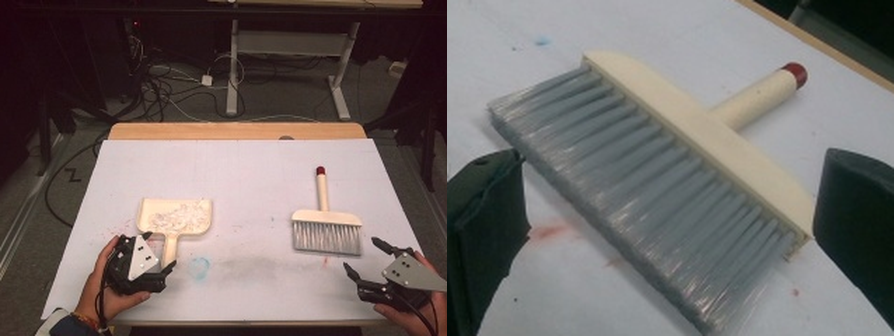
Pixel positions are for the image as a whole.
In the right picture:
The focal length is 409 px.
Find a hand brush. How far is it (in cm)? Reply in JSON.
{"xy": [664, 162], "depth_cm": 20.5}
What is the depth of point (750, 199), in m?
0.20
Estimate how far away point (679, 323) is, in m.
0.16
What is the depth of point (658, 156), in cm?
20.8
